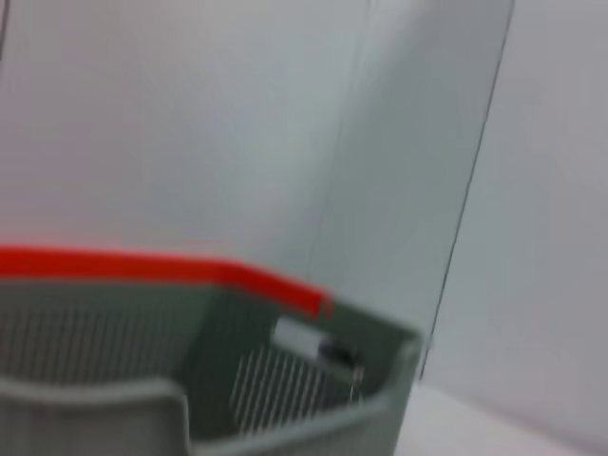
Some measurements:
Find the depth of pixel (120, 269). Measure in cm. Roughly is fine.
52 centimeters

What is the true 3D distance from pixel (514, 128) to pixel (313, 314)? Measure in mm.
608 millimeters

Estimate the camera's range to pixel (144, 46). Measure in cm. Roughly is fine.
50 centimeters

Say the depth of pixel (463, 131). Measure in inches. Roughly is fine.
38 inches

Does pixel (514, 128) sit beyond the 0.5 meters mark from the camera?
yes

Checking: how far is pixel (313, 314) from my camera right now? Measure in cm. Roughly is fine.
56 centimeters

